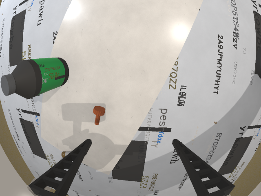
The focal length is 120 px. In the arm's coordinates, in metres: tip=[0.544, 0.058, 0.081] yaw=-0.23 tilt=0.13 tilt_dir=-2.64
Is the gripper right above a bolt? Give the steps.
Bolt: pixel (98, 113)
Going straight down, the gripper lands at: (137, 110)
Gap right in the picture ≈ -0.072 m
Gap up in the picture ≈ 0.000 m
Picture right, in the arm's axes = (cos(yaw), sin(yaw)) = (cos(-0.23), sin(-0.23)) = (0.974, -0.228)
Picture up, in the arm's axes = (-sin(yaw), cos(yaw)) = (0.228, 0.974)
Move = gap right · picture right + gap up · picture up = -0.072 · (0.974, -0.228) + 0.000 · (0.228, 0.974) = (-0.070, 0.016) m
Goal = tip + move = (0.544, 0.058) + (-0.070, 0.016) = (0.474, 0.074) m
Distance to move = √((-0.070)² + 0.016²) = 0.072 m
Lined up (within 0.02 m)? 0.072 ≥ 0.02, so no
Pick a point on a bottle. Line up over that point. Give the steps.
Bottle: pixel (35, 77)
Going straight down, the gripper lands at: (137, 110)
Gap right in the picture ≈ -0.145 m
Gap up in the picture ≈ 0.083 m
Picture right, in the arm's axes = (cos(yaw), sin(yaw)) = (cos(-0.23), sin(-0.23)) = (0.974, -0.228)
Picture up, in the arm's axes = (-sin(yaw), cos(yaw)) = (0.228, 0.974)
Move = gap right · picture right + gap up · picture up = -0.145 · (0.974, -0.228) + 0.083 · (0.228, 0.974) = (-0.122, 0.114) m
Goal = tip + move = (0.544, 0.058) + (-0.122, 0.114) = (0.422, 0.172) m
Distance to move = √((-0.122)² + 0.114²) = 0.167 m
Lined up already (within 0.02 m)? 0.167 ≥ 0.02, so no
